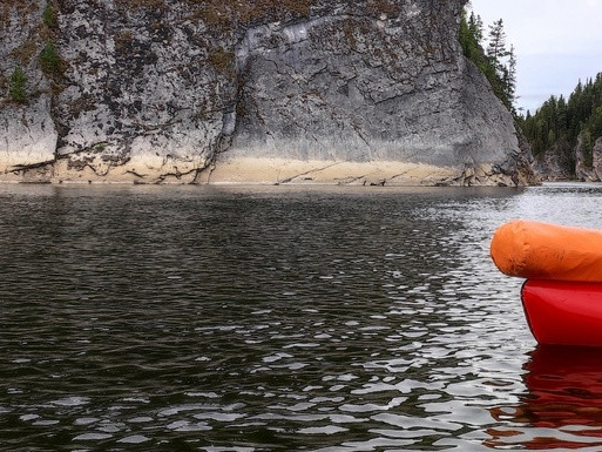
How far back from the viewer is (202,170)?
62.1 m

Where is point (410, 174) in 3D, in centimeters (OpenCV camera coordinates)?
(933, -440, 6958)

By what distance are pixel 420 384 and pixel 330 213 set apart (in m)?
26.5

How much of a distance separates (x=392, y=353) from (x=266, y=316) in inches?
120

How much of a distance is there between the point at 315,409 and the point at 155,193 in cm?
4184

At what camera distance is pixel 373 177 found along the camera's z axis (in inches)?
2658

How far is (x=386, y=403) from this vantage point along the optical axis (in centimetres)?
887

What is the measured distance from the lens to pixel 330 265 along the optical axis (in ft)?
64.2

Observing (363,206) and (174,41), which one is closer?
(363,206)

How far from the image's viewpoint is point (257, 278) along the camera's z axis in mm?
17626

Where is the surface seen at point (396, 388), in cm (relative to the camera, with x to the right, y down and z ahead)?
(110, 181, 948)

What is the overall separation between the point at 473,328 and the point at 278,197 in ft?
115

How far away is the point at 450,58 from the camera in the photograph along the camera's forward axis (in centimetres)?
7296

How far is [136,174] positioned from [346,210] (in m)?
26.4

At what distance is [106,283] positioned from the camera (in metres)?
16.9

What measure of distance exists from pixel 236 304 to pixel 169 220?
16367 millimetres

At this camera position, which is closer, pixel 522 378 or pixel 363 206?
pixel 522 378

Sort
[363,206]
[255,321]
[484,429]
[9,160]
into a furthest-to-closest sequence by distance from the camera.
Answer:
[9,160], [363,206], [255,321], [484,429]

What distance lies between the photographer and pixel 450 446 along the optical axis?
7.51 meters

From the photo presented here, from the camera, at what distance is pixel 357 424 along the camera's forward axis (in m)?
8.18

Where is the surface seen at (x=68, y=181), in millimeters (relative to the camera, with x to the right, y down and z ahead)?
(-15124, -3267, 59881)

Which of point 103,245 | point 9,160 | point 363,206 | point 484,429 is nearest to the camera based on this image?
point 484,429

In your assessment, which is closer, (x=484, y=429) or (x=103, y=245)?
(x=484, y=429)
